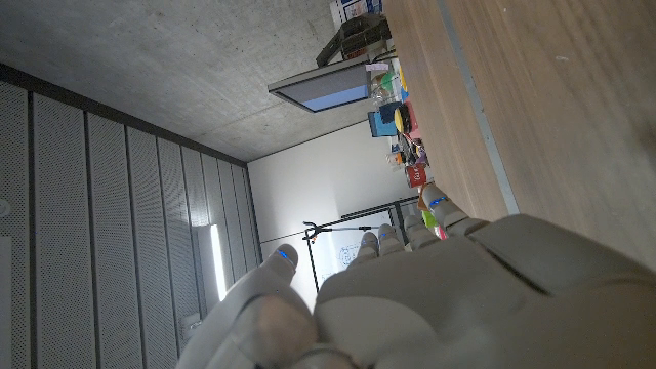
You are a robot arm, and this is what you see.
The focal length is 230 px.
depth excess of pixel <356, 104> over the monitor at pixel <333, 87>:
1.12 m
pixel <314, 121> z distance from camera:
2.17 m
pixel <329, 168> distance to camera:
2.41 m
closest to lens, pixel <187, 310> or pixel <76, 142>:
pixel <76, 142>
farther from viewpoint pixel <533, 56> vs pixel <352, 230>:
pixel <352, 230>
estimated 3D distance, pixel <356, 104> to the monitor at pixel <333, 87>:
1.20 m
